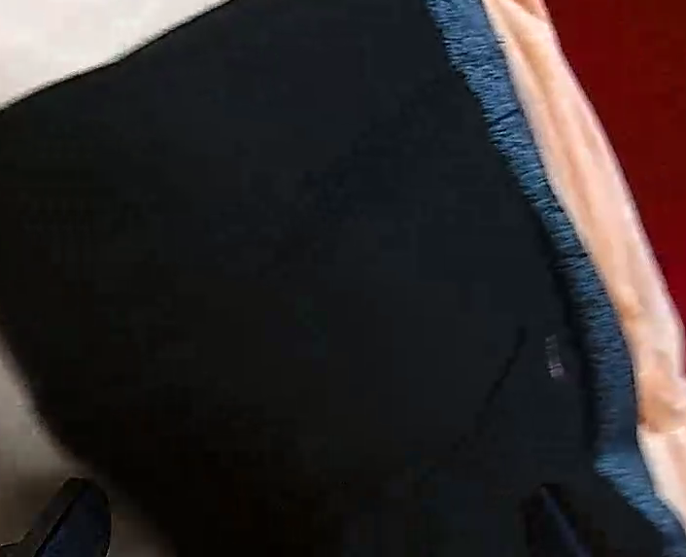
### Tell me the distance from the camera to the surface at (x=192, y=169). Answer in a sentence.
From where the picture was taken, the surface at (x=192, y=169) is about 135 mm away.

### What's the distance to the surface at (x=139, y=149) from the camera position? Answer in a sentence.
The surface at (x=139, y=149) lies at roughly 126 mm from the camera.

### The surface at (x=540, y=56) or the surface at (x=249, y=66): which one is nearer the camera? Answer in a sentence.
Of the surface at (x=540, y=56) and the surface at (x=249, y=66), the camera is closer to the surface at (x=249, y=66).

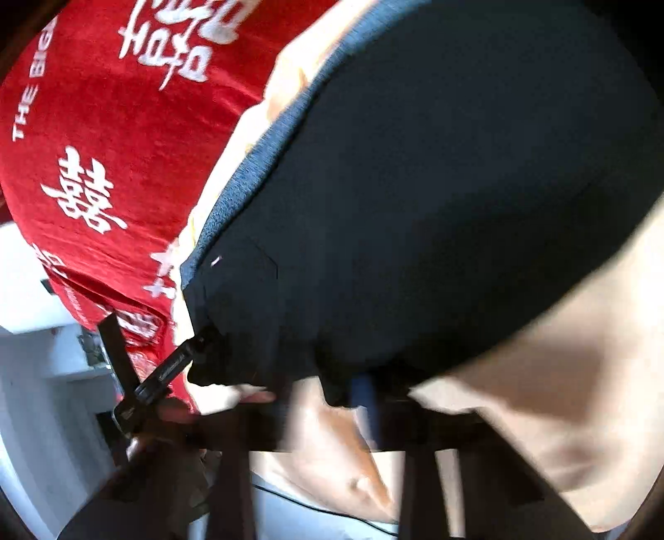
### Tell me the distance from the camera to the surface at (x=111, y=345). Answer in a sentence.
From where the picture was taken, the surface at (x=111, y=345) is about 203 mm away.

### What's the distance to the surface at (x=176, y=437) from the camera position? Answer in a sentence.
The surface at (x=176, y=437) lies at roughly 62 mm from the camera.

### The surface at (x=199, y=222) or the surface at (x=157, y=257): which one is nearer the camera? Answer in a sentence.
Of the surface at (x=199, y=222) and the surface at (x=157, y=257), the camera is closer to the surface at (x=199, y=222).

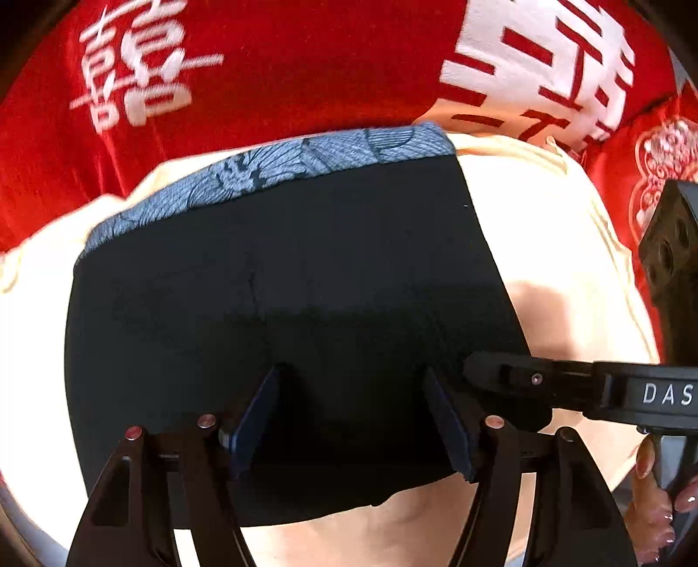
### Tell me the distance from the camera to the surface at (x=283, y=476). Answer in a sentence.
From where the picture was taken, the surface at (x=283, y=476) is about 120 mm away.

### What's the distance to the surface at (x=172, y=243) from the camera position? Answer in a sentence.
The surface at (x=172, y=243) lies at roughly 157 mm from the camera.

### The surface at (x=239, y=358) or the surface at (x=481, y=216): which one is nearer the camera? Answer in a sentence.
Of the surface at (x=239, y=358) and the surface at (x=481, y=216), the camera is closer to the surface at (x=239, y=358).

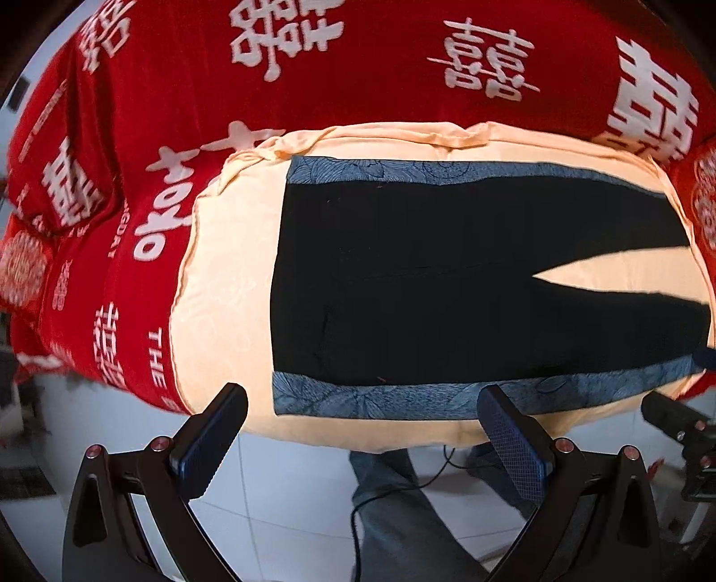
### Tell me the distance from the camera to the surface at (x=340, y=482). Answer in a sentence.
From where the picture was taken, the surface at (x=340, y=482) is about 797 mm away.

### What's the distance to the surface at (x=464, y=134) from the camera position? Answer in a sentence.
The surface at (x=464, y=134) lies at roughly 385 mm from the camera.

